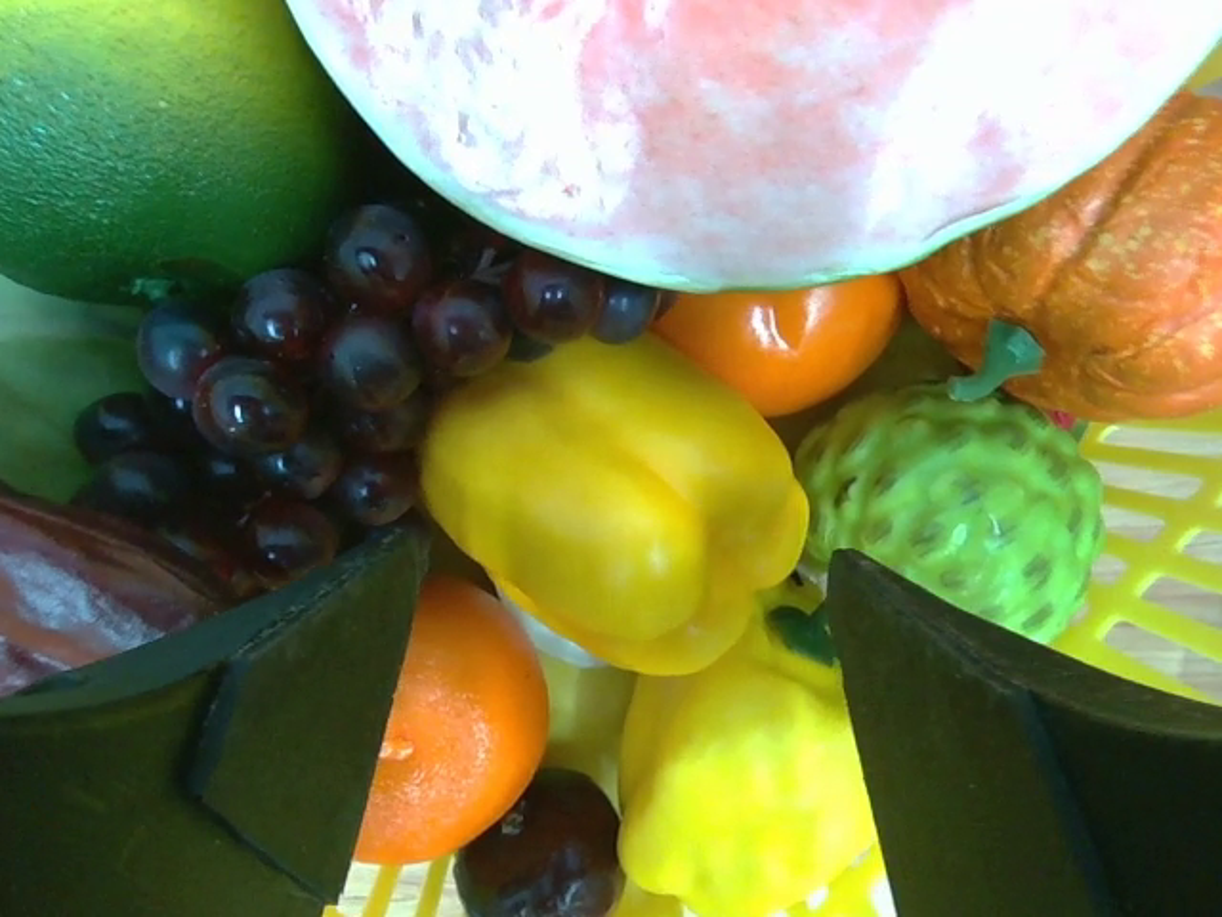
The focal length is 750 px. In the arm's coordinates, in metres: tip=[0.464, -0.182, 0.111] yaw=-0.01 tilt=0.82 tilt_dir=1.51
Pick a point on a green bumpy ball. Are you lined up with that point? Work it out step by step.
Green bumpy ball: at (974, 497)
Spot straight below the gripper: (618, 558)
Offset right in the image ≈ 0.080 m
Offset up in the image ≈ 0.012 m
Image right, in the arm's axes = (cos(yaw), sin(yaw)) = (cos(-0.01), sin(-0.01)) = (1.000, -0.010)
Image up, in the arm's axes = (-sin(yaw), cos(yaw)) = (0.010, 1.000)
Move = offset right × image right + offset up × image up = 0.080 × (1.000, -0.010) + 0.012 × (0.010, 1.000) = (0.080, 0.011) m
Goal = tip + move = (0.464, -0.182) + (0.080, 0.011) = (0.544, -0.171) m
Length of the move = √(0.080² + 0.011²) = 0.081 m
Lined up (within 0.02 m)? 0.081 ≥ 0.02, so no
